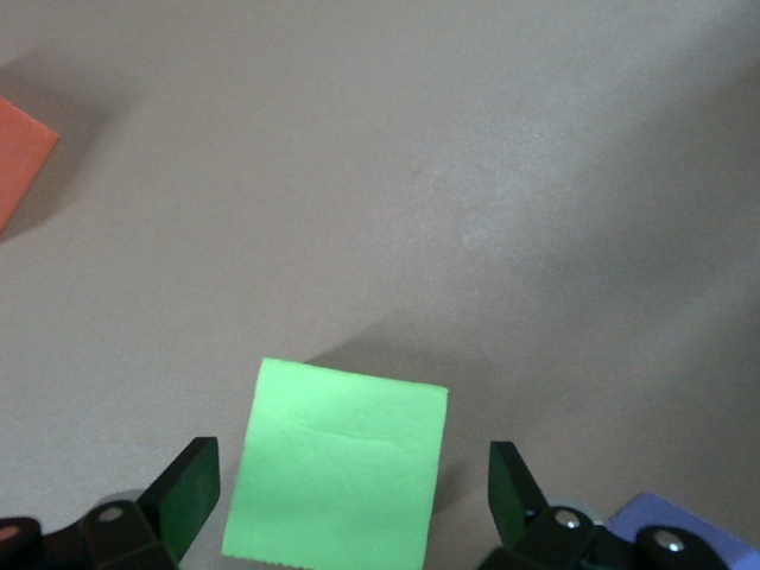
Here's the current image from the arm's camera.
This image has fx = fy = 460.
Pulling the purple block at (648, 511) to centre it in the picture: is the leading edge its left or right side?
left
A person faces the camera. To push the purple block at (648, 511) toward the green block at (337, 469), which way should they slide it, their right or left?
right
